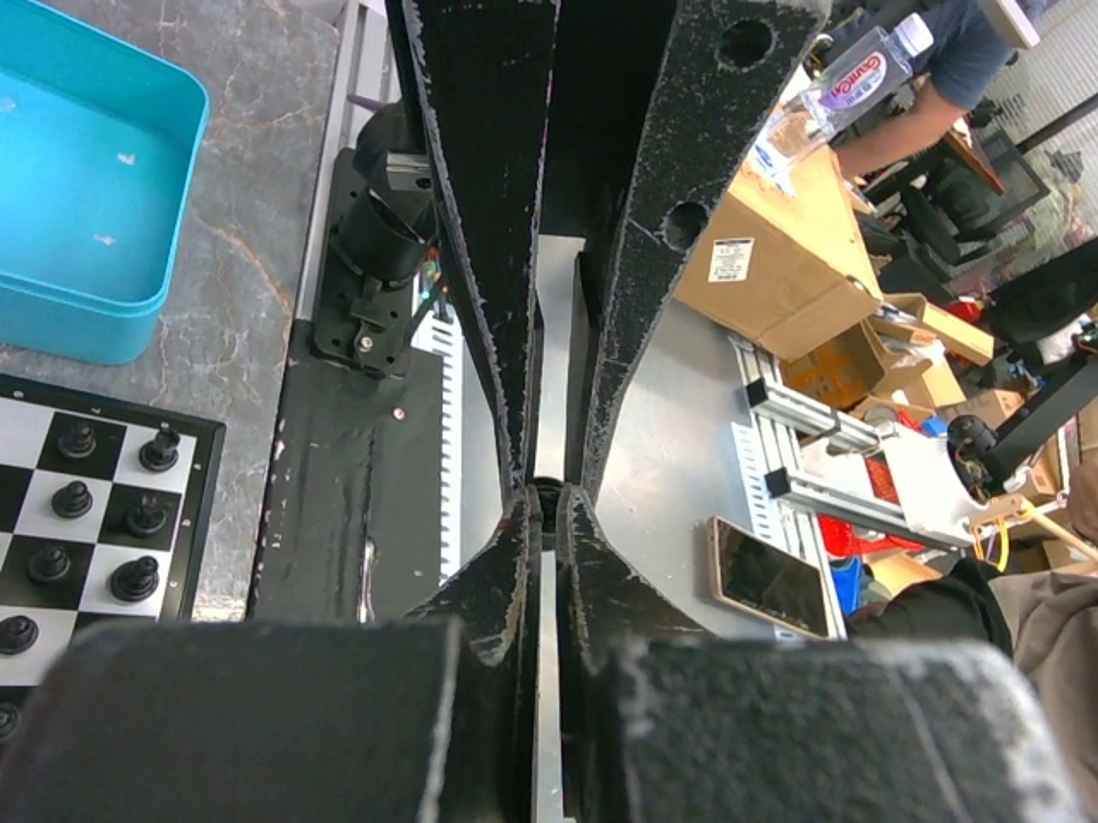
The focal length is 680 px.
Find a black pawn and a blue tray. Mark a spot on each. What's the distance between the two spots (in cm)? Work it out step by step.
Black pawn: pixel (134, 578), depth ≈ 30.6 cm
Blue tray: pixel (100, 119), depth ≈ 42.3 cm
Difference across the image ≈ 28.0 cm
Depth difference = 42.3 − 30.6 = 11.7 cm
Distance = √(difference across the image² + depth difference²) = √(28.0² + 11.7²) = 30.3 cm
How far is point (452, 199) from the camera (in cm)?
11.4
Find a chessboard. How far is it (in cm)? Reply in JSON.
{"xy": [108, 480], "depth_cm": 32.9}
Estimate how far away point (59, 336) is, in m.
0.337
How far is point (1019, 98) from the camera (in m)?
3.426
